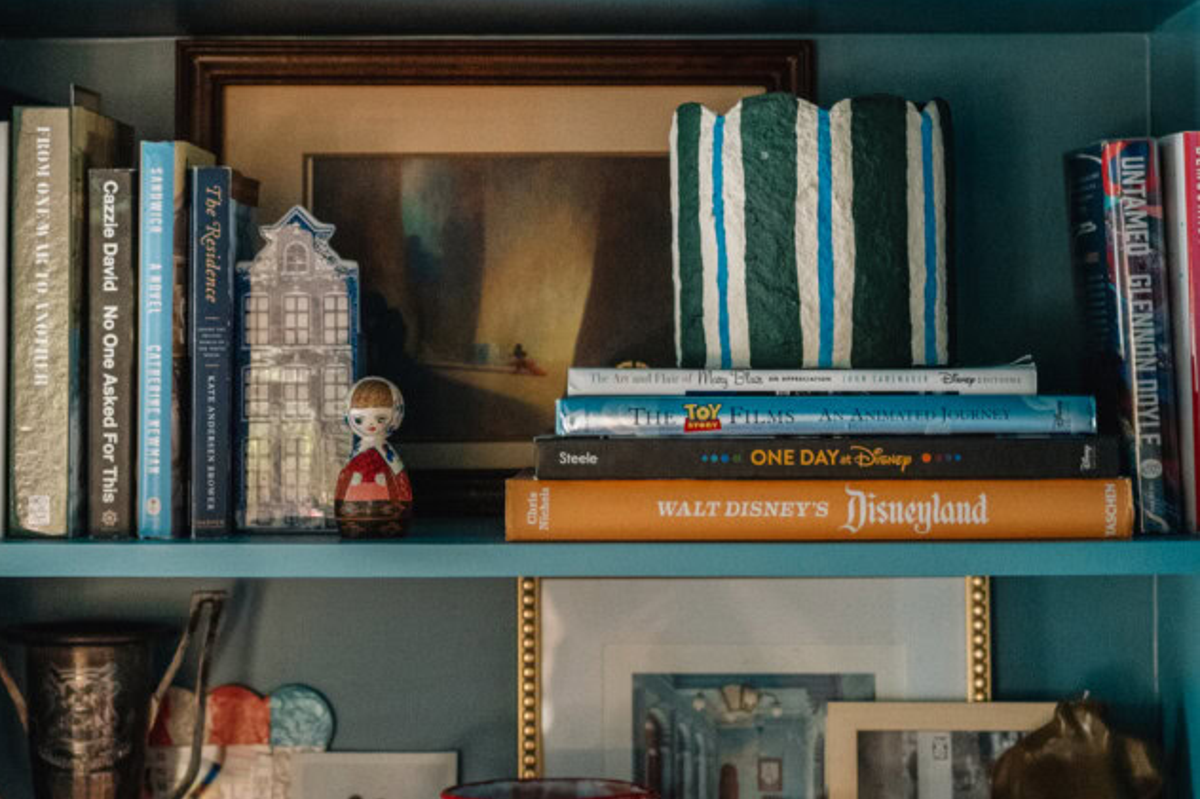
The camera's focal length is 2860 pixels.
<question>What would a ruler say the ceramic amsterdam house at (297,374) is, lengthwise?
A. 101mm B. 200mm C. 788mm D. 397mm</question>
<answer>B. 200mm</answer>
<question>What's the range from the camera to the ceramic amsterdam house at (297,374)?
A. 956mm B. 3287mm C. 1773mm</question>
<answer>C. 1773mm</answer>
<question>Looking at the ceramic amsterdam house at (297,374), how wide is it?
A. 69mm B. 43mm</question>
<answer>A. 69mm</answer>
